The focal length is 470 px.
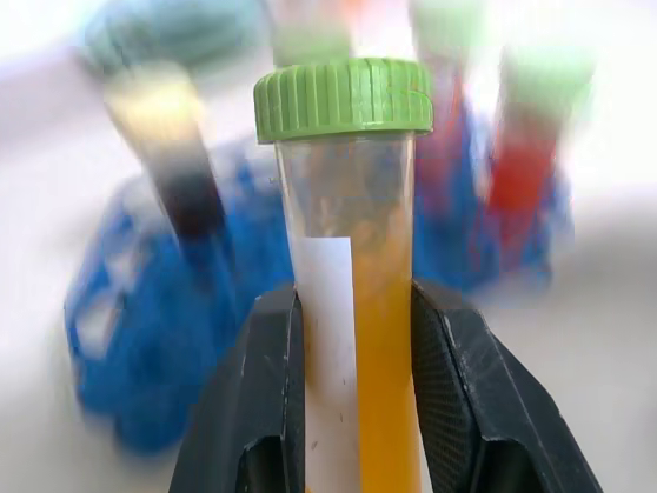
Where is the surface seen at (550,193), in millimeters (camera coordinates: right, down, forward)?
(96, -23, 206)

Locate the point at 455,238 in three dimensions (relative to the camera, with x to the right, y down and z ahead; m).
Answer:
(0.060, -0.004, 0.223)

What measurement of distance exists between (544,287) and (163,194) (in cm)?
19.7

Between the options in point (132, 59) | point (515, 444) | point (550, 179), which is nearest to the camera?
point (515, 444)

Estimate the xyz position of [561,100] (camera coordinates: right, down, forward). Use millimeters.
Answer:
(81, -51, 166)

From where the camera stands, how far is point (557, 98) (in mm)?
167

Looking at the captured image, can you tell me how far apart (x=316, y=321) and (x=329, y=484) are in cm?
3.5

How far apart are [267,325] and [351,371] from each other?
19 millimetres

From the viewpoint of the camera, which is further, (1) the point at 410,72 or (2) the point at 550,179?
(2) the point at 550,179

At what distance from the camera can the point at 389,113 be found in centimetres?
7.7

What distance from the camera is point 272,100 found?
0.259ft

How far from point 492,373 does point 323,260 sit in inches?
1.33

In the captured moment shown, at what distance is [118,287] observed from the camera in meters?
0.212

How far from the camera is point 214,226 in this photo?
0.214 meters

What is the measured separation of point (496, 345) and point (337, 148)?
41 millimetres

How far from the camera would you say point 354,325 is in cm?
8.5

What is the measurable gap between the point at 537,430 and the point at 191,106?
0.160 m

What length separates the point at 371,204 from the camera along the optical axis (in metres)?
0.082

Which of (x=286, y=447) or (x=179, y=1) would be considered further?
(x=179, y=1)

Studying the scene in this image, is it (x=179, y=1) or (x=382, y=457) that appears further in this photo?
(x=179, y=1)

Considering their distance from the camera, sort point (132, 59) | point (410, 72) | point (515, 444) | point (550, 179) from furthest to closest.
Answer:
point (132, 59) → point (550, 179) → point (410, 72) → point (515, 444)

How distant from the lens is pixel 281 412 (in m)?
0.061

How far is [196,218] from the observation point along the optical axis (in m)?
0.206
